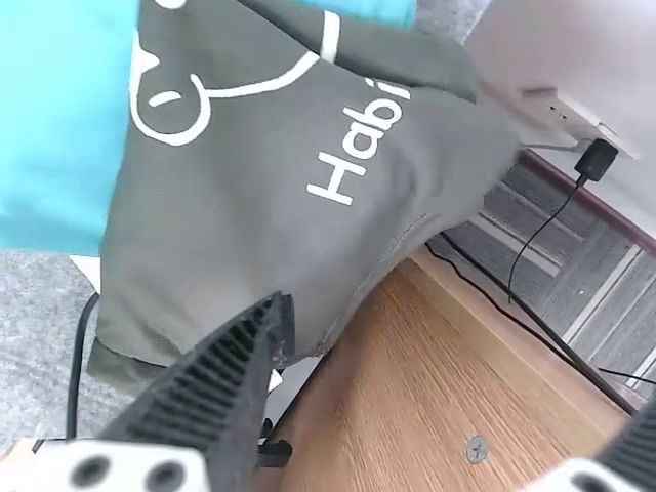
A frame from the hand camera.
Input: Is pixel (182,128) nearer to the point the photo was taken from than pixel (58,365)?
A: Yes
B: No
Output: A
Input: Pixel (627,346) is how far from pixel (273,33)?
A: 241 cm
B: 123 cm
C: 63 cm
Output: B
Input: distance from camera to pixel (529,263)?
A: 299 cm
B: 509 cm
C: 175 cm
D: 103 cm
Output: D
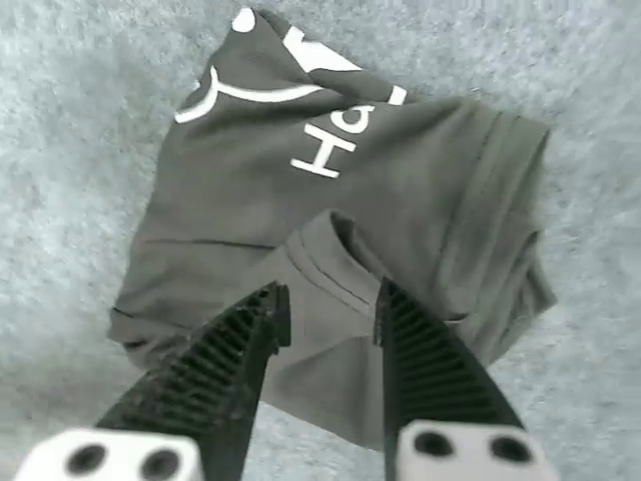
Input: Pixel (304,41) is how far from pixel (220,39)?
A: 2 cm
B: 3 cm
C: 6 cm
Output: B
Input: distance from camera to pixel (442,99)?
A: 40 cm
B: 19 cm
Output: B
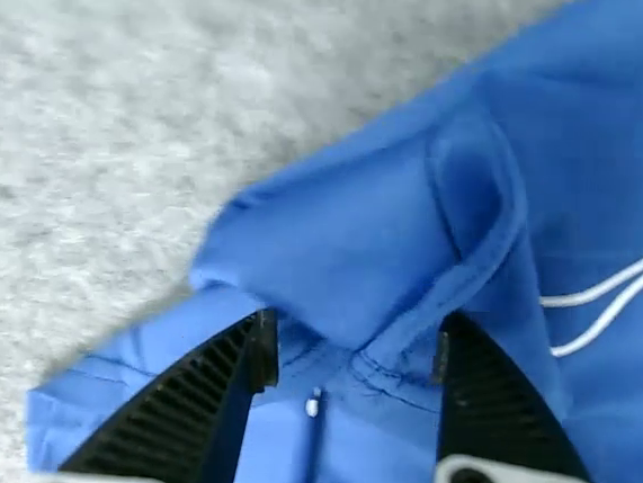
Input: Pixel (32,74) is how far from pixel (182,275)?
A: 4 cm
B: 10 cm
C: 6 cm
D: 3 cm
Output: C
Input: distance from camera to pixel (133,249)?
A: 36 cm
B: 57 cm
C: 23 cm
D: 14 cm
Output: D
